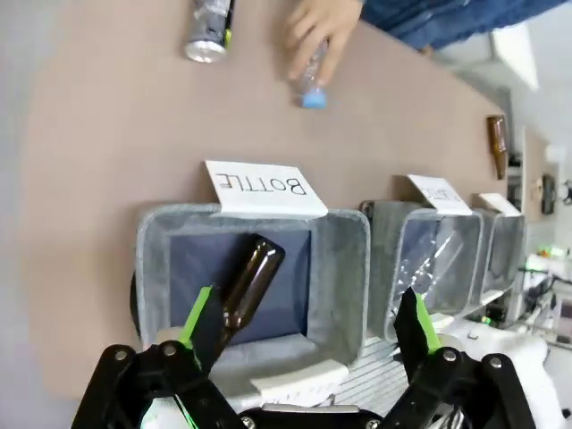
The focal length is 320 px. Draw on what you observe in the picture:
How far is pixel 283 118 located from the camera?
450 millimetres

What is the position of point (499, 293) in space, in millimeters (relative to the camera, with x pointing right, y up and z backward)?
(570, -199, -721)

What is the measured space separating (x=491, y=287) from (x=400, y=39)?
697 millimetres

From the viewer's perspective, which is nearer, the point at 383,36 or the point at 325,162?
the point at 325,162

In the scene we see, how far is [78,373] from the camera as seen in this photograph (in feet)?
1.07

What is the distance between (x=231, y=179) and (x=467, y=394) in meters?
0.33

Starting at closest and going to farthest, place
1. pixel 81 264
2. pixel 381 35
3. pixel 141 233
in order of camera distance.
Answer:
1. pixel 141 233
2. pixel 81 264
3. pixel 381 35

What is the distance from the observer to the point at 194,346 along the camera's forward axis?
0.351 feet

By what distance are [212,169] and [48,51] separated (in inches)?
10.38

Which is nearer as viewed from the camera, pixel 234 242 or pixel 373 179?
pixel 234 242

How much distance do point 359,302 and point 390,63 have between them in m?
0.45

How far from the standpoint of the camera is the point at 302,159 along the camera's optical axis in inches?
18.59

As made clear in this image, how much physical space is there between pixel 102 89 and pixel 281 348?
42.6 centimetres

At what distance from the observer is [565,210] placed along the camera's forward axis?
6.507ft

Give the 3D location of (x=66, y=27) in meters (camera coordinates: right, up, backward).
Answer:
(-0.270, 0.236, -0.281)

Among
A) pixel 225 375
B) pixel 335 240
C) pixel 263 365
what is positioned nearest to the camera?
pixel 225 375

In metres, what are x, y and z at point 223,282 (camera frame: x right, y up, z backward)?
(-0.082, -0.084, -0.417)

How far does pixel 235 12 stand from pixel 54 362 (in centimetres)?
53.3

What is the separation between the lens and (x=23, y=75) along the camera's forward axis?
26.3cm

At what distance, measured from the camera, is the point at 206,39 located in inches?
13.07

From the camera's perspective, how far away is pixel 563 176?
1.99 m

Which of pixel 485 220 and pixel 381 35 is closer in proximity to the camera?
pixel 381 35

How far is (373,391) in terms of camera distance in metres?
0.83
